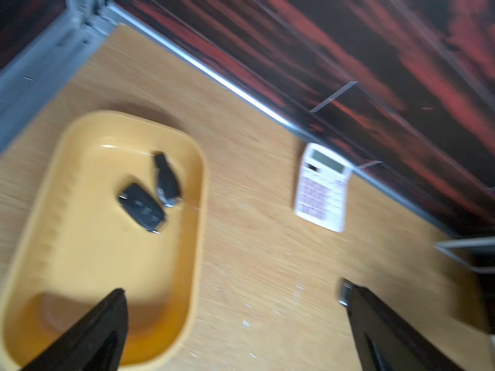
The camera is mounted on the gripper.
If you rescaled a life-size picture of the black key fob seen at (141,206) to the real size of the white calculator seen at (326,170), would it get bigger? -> yes
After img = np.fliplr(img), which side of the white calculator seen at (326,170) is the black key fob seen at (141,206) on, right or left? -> right
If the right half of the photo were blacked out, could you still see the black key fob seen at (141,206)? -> yes
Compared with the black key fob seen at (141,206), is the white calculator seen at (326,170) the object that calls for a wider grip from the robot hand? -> yes
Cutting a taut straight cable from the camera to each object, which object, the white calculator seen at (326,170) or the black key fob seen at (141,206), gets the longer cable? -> the white calculator
